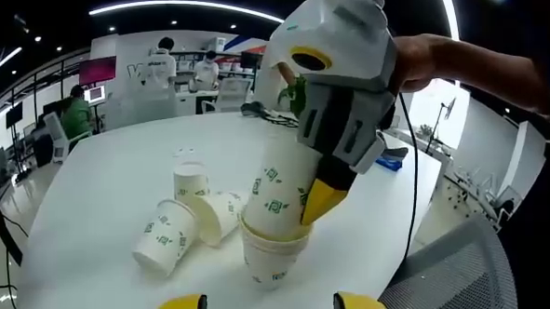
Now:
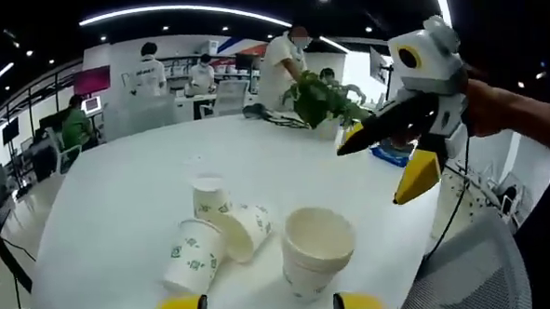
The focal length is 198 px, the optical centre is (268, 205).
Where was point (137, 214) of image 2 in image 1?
[125, 197]
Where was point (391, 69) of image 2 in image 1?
hidden
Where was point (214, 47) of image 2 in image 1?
[221, 45]
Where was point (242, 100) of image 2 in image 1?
[244, 98]
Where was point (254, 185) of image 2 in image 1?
[238, 177]
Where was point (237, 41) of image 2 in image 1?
[245, 39]
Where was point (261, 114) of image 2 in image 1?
[260, 112]
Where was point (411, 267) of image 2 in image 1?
[389, 268]
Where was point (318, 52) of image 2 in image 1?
hidden
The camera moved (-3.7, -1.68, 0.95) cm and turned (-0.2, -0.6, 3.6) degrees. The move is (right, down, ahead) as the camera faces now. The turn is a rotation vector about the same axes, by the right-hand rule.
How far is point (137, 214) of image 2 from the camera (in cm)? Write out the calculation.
Same point in image 1: (125, 197)
Lens distortion: too large to triangulate
Estimated depth ≈ 33.0 cm
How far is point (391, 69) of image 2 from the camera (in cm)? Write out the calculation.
Same point in image 1: hidden, so can't triangulate
Estimated depth ≈ 150.3 cm
